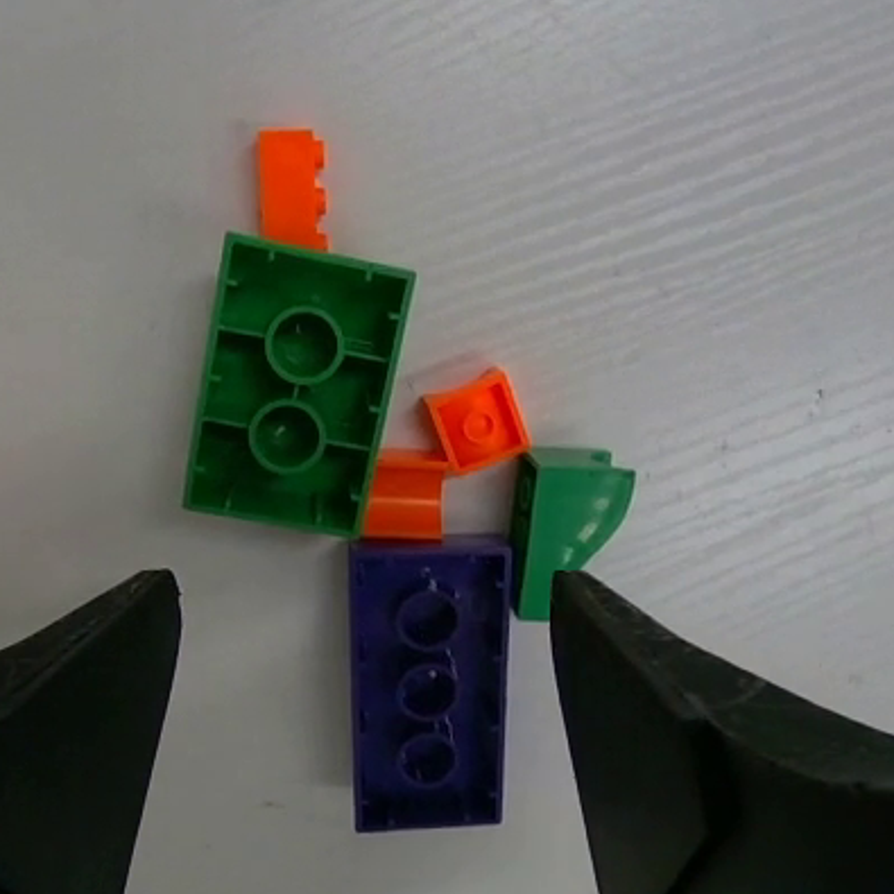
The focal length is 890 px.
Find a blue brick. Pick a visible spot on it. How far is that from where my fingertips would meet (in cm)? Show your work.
Where the fingertips would meet: pixel (358, 589), depth ≈ 14.9 cm
Blue brick: pixel (428, 603), depth ≈ 17.5 cm
Ahead = object depth − fingertip depth = 17.5 − 14.9 = 2.6 cm
Right of the fingertips ≈ 1.3 cm
Down from the fingertips ≈ 0.6 cm
Total distance = √(ahead² + right² + down²) = √(2.6² + 1.3² + 0.6²) = 3.0 cm
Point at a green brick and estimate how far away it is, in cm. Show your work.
Location: (308, 322)
Edges: (267, 522), (321, 253)
Size in pixels = √((321 − 267)² + (522 − 253)²) = 274 px
Actual size ≈ 4.8 cm
Depth = focal length × actual size / size in pixels = 890 × 4.8 / 274 = 15.6 cm
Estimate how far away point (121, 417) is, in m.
0.171
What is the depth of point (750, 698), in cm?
8.9
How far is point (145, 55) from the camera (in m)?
0.153
